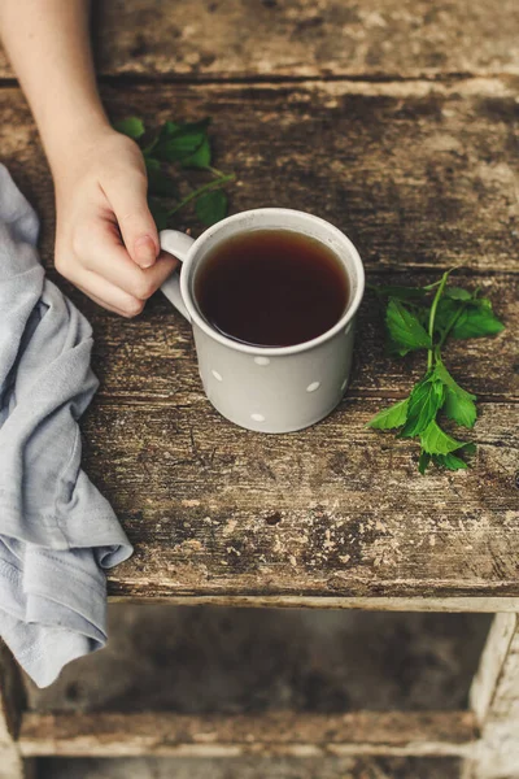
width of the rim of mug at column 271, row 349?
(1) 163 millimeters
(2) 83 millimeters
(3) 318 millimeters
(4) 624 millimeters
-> (2) 83 millimeters
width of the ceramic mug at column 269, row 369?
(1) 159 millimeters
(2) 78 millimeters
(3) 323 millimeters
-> (2) 78 millimeters
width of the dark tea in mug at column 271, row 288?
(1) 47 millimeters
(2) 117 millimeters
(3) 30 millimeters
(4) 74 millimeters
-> (4) 74 millimeters
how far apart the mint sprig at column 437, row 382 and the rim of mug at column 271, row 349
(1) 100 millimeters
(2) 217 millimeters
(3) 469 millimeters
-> (1) 100 millimeters
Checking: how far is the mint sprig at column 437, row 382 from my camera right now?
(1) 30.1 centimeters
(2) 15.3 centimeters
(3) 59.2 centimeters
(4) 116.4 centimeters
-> (3) 59.2 centimeters
